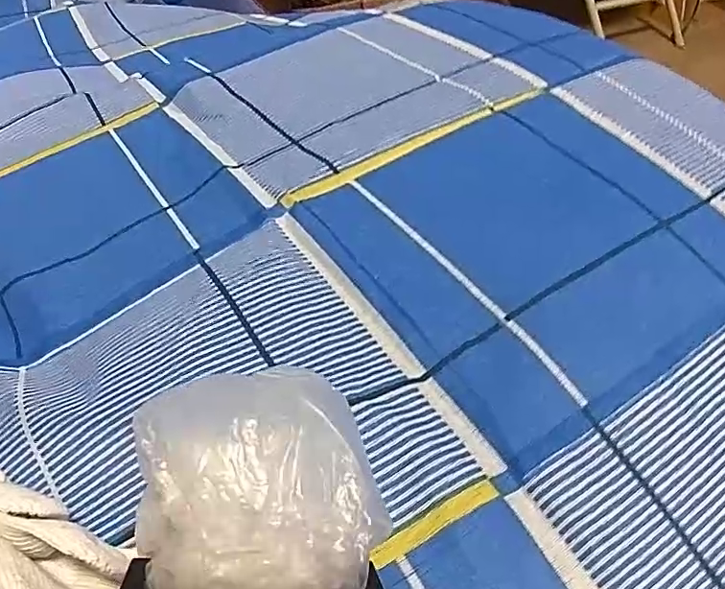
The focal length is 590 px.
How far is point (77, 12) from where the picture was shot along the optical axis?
0.521m

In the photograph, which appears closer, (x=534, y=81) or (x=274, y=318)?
(x=274, y=318)

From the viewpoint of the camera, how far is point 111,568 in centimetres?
14.1

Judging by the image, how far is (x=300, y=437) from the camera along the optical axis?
9.4 cm

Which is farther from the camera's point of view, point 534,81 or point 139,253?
point 534,81

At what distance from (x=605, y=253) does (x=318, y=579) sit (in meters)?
0.186

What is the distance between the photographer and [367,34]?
0.381 meters

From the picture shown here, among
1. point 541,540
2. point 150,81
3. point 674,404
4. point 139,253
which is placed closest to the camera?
point 541,540

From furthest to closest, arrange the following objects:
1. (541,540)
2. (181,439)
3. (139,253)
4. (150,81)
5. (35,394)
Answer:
(150,81), (139,253), (35,394), (541,540), (181,439)

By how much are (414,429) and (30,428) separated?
14.8cm

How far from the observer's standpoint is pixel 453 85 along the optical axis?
12.61 inches

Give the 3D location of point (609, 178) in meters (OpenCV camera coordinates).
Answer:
(0.115, -0.057, 0.255)

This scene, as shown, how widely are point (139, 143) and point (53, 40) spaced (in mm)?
272

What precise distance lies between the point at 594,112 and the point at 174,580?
0.982 feet

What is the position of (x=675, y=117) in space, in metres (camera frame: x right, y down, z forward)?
(0.176, -0.106, 0.287)

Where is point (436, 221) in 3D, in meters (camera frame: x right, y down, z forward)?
(0.032, -0.031, 0.247)

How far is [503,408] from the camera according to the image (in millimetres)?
185

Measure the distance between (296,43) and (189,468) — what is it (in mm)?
360

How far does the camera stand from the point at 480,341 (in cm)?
20.3

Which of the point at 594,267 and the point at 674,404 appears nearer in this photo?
the point at 674,404

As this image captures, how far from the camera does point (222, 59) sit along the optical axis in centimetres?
38.5

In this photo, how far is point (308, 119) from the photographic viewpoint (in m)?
0.314

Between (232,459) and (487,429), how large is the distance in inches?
4.31
